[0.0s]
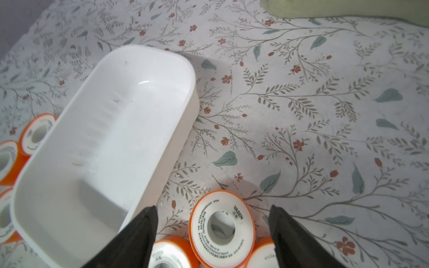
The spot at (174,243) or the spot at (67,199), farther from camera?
the spot at (67,199)
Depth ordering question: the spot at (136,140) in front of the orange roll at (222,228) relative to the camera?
no
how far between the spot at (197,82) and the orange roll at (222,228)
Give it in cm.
20.8 centimetres
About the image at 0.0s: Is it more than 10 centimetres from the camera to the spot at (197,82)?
yes
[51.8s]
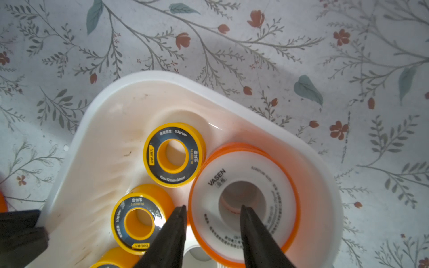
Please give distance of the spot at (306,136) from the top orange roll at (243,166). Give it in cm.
8.6 centimetres
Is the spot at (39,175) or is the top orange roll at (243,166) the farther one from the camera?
the spot at (39,175)
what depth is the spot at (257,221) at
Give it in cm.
7.9 centimetres
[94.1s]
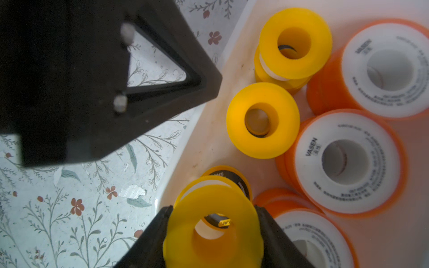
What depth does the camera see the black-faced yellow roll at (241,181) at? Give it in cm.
14.5 centimetres
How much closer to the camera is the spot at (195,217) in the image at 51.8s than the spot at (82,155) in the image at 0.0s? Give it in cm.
13.2 centimetres
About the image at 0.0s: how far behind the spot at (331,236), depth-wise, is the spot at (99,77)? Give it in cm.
6.4 centimetres
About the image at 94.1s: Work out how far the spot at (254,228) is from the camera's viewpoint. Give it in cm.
8.0 centimetres
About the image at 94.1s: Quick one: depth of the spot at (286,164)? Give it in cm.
12.8 centimetres
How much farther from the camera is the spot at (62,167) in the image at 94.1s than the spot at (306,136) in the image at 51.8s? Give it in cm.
4.1 centimetres
